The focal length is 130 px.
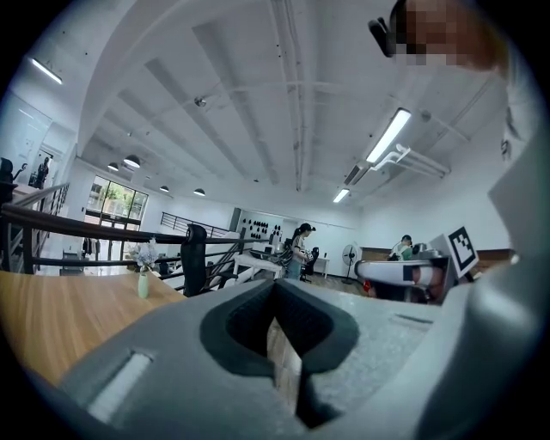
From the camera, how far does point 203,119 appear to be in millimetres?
2842

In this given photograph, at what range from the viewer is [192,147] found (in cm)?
405.7

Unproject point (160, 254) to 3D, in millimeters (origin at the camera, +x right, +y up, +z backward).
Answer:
(-6091, -2001, -5504)

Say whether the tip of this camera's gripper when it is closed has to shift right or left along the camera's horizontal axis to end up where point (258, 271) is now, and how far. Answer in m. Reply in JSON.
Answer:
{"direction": "left", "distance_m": 0.500}

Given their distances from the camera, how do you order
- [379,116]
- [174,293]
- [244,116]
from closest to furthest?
1. [174,293]
2. [379,116]
3. [244,116]

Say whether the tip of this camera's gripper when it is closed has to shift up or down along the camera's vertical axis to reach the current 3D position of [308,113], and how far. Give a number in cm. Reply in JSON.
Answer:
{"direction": "up", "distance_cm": 194.1}

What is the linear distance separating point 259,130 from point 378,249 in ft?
17.223

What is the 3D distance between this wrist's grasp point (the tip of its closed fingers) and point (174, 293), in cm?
87.7

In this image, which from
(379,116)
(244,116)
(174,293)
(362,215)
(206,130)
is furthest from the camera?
(362,215)

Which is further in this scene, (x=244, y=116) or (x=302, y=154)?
(x=302, y=154)

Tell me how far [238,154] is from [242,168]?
3.790 feet

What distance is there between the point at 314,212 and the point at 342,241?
1.753 meters

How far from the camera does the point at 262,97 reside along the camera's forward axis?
6.586ft

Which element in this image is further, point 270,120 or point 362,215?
point 362,215

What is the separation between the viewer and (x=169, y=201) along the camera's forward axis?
245.67 inches

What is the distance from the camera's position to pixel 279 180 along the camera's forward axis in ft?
19.151

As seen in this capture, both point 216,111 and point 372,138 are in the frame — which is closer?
point 372,138

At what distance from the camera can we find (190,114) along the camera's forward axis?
2.469 m

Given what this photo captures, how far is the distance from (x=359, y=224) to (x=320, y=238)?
192.1cm

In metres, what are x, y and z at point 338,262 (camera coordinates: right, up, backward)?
(2.742, -1.942, -5.104)

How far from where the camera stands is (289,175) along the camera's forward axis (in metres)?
5.088

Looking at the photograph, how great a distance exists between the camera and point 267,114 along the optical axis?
2434mm

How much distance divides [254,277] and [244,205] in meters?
3.664

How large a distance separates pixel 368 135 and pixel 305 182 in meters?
2.927

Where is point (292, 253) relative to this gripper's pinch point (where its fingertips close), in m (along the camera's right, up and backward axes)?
(0.310, -0.568, -2.095)

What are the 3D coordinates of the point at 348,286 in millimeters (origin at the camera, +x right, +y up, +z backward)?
(2638, -2467, -3950)

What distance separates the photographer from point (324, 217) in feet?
18.400
